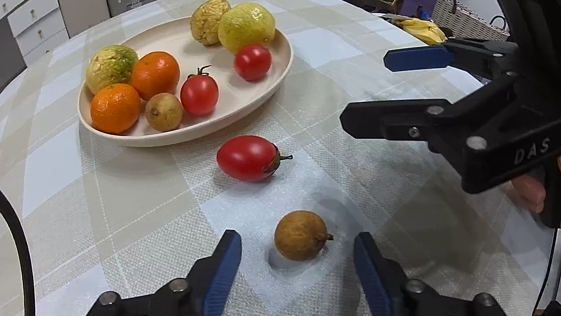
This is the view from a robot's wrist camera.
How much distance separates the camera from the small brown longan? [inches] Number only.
4.4
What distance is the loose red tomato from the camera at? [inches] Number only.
5.2
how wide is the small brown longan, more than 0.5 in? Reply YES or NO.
YES
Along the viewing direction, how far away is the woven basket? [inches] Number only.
26.2
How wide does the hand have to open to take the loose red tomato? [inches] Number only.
1.3
